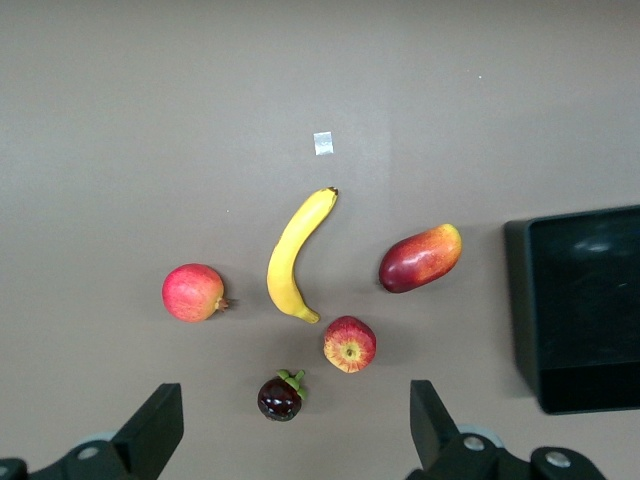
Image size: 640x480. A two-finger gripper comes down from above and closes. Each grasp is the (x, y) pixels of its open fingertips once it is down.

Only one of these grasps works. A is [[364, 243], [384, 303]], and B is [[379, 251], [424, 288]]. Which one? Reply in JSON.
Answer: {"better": "B", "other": "slips"}

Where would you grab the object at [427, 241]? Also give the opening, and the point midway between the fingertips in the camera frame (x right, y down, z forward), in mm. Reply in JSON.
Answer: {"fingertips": [[405, 230], [430, 285]], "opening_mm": 83, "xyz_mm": [127, 18, 518]}

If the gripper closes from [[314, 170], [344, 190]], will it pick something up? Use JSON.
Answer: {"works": false, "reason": "slips"}

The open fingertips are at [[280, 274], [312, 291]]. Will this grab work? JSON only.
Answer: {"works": false, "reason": "finger_hits_object"}

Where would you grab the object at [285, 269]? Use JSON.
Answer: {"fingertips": [[267, 249], [307, 254]]}

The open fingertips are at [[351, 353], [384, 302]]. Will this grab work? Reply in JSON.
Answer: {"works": false, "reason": "finger_hits_object"}

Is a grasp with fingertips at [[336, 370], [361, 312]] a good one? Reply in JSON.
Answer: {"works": true}

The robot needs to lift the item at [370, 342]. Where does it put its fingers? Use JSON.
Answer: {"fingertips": [[316, 344], [382, 337]]}

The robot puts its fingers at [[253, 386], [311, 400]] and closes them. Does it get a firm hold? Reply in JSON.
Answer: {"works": true}

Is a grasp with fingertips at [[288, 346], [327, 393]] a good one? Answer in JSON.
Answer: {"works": false, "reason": "misses"}

